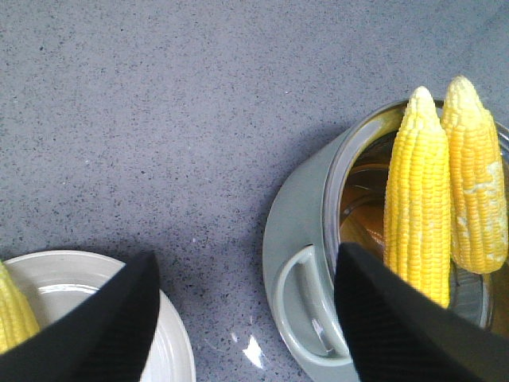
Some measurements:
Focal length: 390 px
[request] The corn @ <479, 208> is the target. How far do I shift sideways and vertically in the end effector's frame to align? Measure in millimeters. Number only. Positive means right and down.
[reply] [+189, +69]
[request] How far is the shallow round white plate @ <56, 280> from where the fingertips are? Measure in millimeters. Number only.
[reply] 235
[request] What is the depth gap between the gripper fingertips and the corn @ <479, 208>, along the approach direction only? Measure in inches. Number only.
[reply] 7.0
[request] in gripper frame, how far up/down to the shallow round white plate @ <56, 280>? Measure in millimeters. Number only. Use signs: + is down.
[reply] +113
